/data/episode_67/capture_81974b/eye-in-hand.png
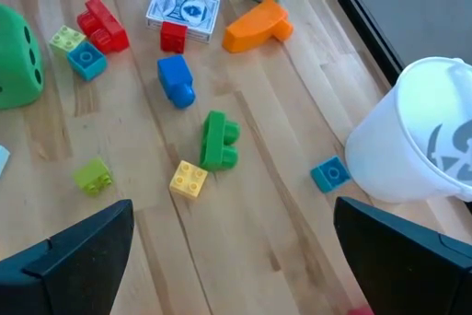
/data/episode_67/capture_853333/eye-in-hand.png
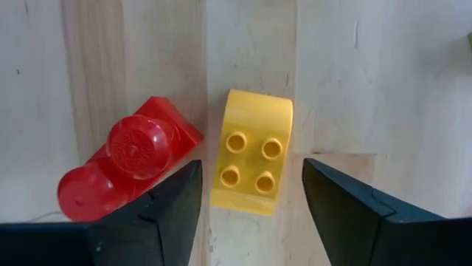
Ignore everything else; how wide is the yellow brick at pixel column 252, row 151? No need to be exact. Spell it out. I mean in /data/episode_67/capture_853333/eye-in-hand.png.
three centimetres
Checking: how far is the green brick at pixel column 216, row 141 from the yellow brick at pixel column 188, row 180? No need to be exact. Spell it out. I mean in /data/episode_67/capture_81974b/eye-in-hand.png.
five centimetres
